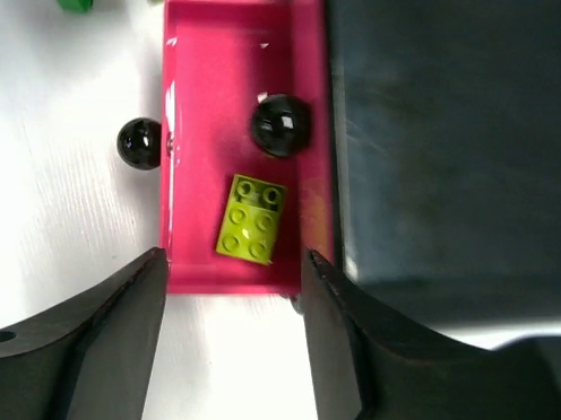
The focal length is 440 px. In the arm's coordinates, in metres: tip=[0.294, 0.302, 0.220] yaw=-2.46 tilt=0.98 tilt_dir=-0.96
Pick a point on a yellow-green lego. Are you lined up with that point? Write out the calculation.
Yellow-green lego: pixel (252, 220)
Where the gripper would land, going straight down: (220, 254)
Error right in the image: about 0.019 m
Error up in the image: about 0.020 m
Image right, in the arm's axes = (cos(yaw), sin(yaw)) = (cos(-2.46), sin(-2.46)) = (-0.777, -0.630)
Image up, in the arm's axes = (-sin(yaw), cos(yaw)) = (0.630, -0.777)
Move = error right * image right + error up * image up = 0.019 * (-0.777, -0.630) + 0.020 * (0.630, -0.777) = (-0.002, -0.028) m
Target = tip + move = (0.294, 0.302) + (-0.002, -0.028) = (0.292, 0.274) m
Length of the move = sqrt((-0.002)^2 + (-0.028)^2) = 0.028 m
Lined up (within 0.02 m)? 0.028 >= 0.02, so no
